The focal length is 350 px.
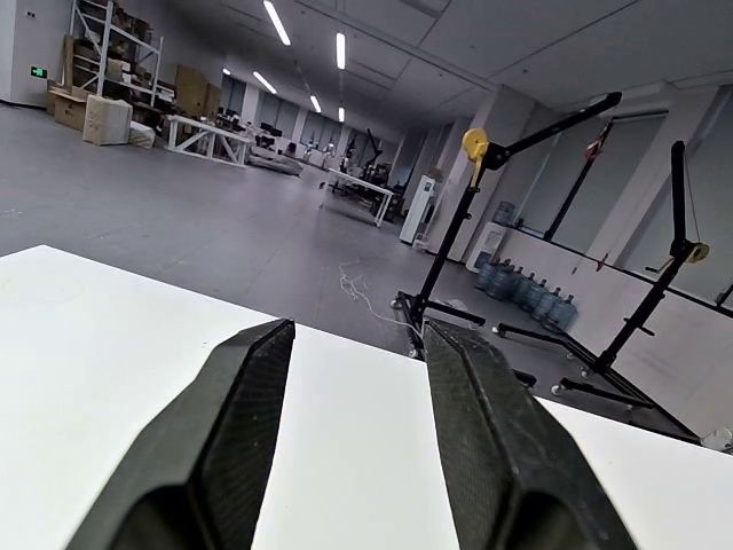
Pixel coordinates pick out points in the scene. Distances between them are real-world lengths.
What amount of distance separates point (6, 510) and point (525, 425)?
295mm

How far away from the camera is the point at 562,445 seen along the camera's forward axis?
0.185 feet

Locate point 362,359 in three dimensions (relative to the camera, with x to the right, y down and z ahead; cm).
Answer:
(-0.6, 8.5, 49.7)

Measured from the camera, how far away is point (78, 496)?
0.723 ft

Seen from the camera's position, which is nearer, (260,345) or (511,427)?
(511,427)

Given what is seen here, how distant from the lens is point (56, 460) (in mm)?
236

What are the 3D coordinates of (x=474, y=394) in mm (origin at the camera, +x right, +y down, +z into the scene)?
(20, 18, 65)

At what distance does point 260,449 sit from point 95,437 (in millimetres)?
269

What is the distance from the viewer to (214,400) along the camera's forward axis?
2.42 inches

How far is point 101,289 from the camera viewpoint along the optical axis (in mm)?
433

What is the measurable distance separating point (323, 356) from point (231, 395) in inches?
16.13

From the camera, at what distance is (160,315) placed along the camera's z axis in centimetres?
42.5

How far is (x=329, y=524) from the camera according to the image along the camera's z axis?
0.866ft

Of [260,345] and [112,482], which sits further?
[260,345]

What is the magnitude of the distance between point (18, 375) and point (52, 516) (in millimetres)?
141

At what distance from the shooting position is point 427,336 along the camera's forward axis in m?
0.097

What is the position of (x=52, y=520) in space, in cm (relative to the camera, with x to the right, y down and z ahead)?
(-18.8, 13.2, 20.3)

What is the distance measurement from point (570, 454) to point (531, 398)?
1.1 centimetres

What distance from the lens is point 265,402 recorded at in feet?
0.257
